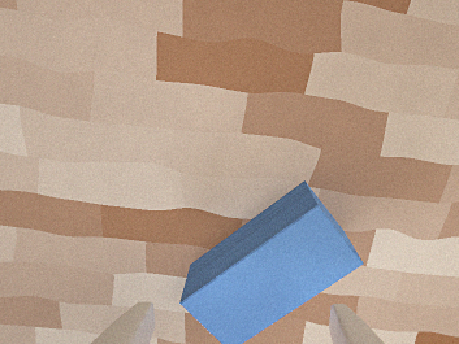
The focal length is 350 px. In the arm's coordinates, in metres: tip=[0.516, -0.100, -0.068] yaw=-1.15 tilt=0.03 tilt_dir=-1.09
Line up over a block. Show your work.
Block: at (268, 268)
Going straight down, the gripper lands at: (242, 267)
Offset right in the picture: about 0.012 m
Offset up in the picture: about -0.001 m
Picture right, in the arm's axes = (cos(yaw), sin(yaw)) = (cos(-1.15), sin(-1.15)) = (0.408, -0.913)
Picture up, in the arm's axes = (-sin(yaw), cos(yaw)) = (0.913, 0.408)
Move = offset right * picture right + offset up * picture up = 0.012 * (0.408, -0.913) + (-0.001) * (0.913, 0.408) = (0.004, -0.011) m
New position = tip + move = (0.516, -0.100) + (0.004, -0.011) = (0.520, -0.111) m
Distance to move = sqrt(0.004^2 + (-0.011)^2) = 0.012 m
Lined up already (within 0.02 m)? 0.012 < 0.02, so yes
